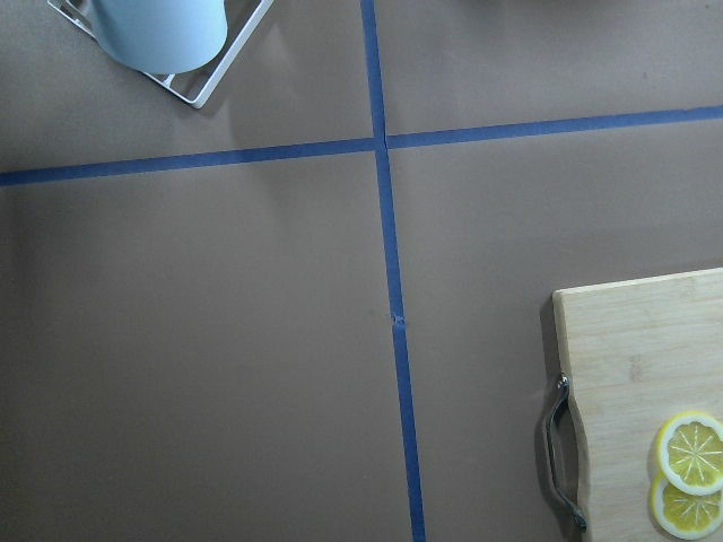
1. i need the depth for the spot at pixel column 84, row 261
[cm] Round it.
It's about 39 cm away.
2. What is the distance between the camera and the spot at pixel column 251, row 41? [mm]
I'd say 390 mm.
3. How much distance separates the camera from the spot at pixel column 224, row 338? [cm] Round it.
It's about 39 cm away.
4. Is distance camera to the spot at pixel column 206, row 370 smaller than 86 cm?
Yep.
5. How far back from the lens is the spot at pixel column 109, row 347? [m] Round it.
Looks like 0.39 m.
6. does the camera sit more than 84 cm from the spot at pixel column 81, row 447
Nope.
